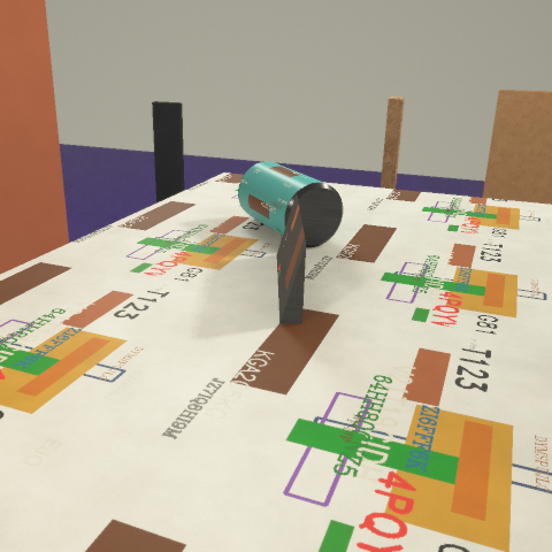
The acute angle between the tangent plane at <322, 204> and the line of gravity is 0°.
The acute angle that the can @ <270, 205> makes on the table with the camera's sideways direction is 63°.
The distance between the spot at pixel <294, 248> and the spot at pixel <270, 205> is 14.7 cm.
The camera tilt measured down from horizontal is 21°.
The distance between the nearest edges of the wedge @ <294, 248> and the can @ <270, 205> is 0.8 cm.
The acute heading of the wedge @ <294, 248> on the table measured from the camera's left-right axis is 89°.
